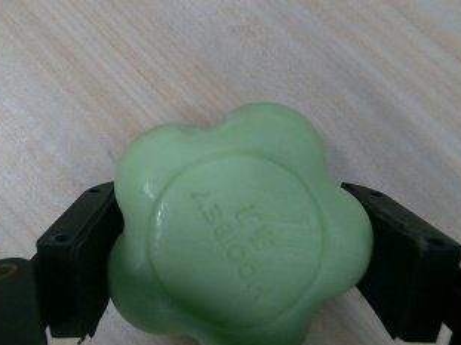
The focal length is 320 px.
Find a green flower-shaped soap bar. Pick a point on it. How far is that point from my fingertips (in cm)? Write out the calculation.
Where the fingertips would meet: pixel (223, 196), depth ≈ 11.2 cm
Green flower-shaped soap bar: pixel (243, 246), depth ≈ 6.0 cm
Ahead = object depth − fingertip depth = 6.0 − 11.2 = -5.2 cm
Right of the fingertips ≈ 0.0 cm
Down from the fingertips ≈ 0.6 cm
Distance = √(ahead² + right² + down²) = √((-5.2)² + 0.0² + 0.6²) = 5.2 cm
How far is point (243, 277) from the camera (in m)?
0.06
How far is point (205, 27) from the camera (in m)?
0.11
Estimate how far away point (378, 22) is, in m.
0.10
